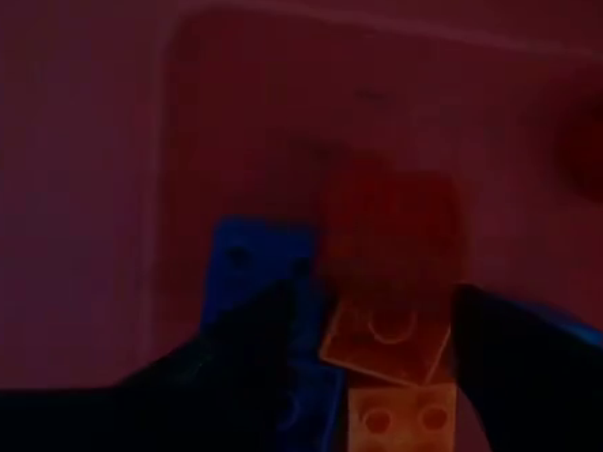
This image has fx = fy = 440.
### dist point column 482, row 26 to point column 443, row 360?
1. 9.8 cm 2. 29.7 cm 3. 5.6 cm 4. 17.1 cm
1

### What distance is point column 219, row 283 from the camera at?
1. 12.0 cm 2. 7.2 cm
1

### How far away does point column 132, row 104 sit from the point where this was shot?
1. 7.7 cm 2. 22.3 cm 3. 38.1 cm 4. 13.1 cm
4

### How far from the camera would you say point column 192, row 158 is?
1. 117.9 cm 2. 13.4 cm 3. 57.1 cm 4. 27.6 cm
2

### What's the 3D distance point column 192, row 158 to point column 600, row 202?
1. 26.4 cm 2. 12.7 cm 3. 54.7 cm
2

